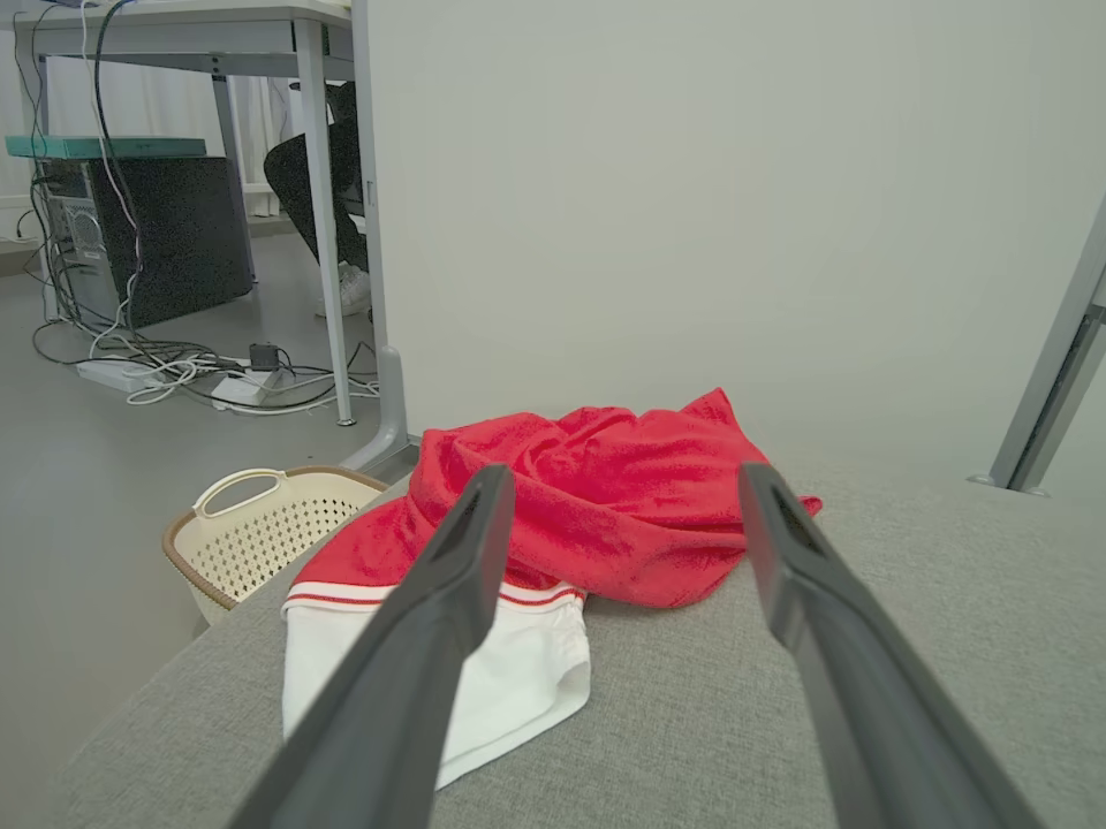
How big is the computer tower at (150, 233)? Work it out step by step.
Real size ~ 48.5 cm
Edge pixels: (59, 248), (240, 220)
Size in pixels = sqrt((240 - 59)**2 + (248 - 220)**2) = 183 px
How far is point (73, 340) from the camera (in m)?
1.429
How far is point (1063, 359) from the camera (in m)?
0.688
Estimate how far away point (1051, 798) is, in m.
0.211
